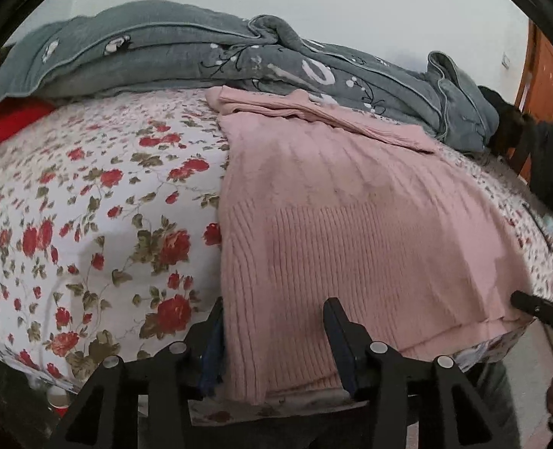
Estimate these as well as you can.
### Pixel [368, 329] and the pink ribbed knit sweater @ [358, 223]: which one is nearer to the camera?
pixel [368, 329]

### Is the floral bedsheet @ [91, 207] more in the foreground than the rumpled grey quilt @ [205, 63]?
Yes

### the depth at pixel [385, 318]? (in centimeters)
11.7

